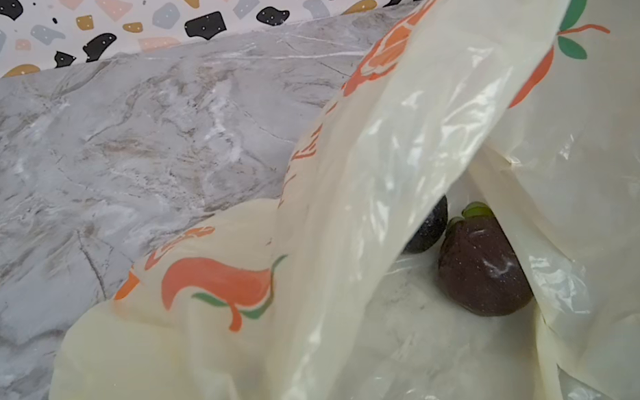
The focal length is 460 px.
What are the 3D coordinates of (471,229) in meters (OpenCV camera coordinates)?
(0.095, 0.016, 0.311)

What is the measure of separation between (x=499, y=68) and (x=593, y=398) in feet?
0.867

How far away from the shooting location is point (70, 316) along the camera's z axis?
326 millimetres

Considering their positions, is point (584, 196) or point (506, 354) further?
point (506, 354)

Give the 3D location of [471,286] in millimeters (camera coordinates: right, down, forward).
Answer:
(93, 49, 308)

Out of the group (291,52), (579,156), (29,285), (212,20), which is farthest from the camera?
(212,20)

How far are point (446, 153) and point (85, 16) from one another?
2.018 feet

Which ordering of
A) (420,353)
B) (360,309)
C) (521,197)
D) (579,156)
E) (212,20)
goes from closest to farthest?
(360,309) → (579,156) → (521,197) → (420,353) → (212,20)

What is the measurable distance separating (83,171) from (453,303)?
0.345 metres

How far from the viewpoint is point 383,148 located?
0.288ft

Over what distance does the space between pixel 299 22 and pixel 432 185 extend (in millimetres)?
634

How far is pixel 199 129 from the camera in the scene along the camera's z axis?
46.9 centimetres

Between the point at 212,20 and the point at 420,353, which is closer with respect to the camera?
the point at 420,353

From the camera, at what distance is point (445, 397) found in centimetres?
29.8

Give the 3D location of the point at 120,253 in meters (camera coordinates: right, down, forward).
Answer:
(-0.162, 0.039, 0.363)

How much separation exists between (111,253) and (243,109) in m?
0.205

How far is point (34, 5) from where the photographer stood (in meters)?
0.528

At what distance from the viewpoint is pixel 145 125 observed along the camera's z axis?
473mm

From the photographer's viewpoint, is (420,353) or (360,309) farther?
(420,353)

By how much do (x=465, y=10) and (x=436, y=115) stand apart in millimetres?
28

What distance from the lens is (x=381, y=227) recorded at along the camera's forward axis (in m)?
0.086

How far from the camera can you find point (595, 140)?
23.7cm

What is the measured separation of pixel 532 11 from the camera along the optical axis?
0.330 ft
